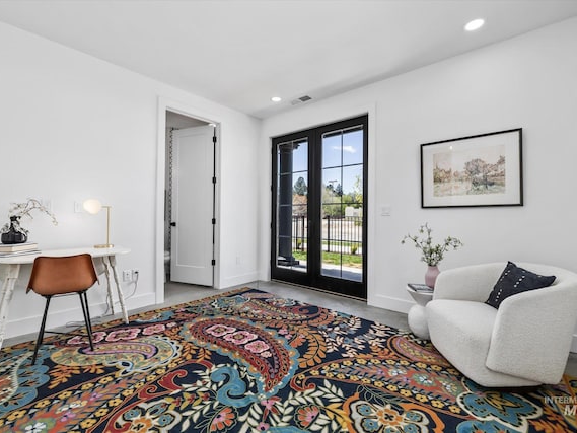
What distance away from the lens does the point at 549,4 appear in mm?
2222

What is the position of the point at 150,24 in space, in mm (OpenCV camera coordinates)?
(-1200, -1671, 2565)

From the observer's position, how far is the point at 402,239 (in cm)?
330

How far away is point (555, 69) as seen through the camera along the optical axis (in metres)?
2.44

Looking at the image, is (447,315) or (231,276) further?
(231,276)

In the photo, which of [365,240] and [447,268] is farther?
[365,240]

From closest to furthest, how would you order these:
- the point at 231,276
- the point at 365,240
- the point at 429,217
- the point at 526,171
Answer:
the point at 526,171
the point at 429,217
the point at 365,240
the point at 231,276

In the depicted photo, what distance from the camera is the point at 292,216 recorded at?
15.0 ft

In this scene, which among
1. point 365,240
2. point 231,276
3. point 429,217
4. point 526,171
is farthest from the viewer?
point 231,276

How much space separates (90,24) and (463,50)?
11.4 ft

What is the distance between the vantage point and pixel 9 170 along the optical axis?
260 centimetres

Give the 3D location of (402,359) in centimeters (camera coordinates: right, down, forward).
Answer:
(85, 106, 216)

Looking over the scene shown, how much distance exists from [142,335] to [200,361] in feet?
2.65

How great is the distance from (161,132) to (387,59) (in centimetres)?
273

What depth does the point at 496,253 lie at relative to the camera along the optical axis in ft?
8.81

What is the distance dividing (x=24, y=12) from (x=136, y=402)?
10.3 feet

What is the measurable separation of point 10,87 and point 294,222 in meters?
3.42

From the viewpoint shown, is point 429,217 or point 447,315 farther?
point 429,217

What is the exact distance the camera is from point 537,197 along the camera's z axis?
250cm

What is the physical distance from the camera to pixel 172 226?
477cm

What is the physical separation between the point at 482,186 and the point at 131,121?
12.5ft

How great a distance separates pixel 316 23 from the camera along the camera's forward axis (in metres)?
2.50

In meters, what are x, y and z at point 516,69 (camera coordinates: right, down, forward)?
(2.07, -1.33, 2.61)
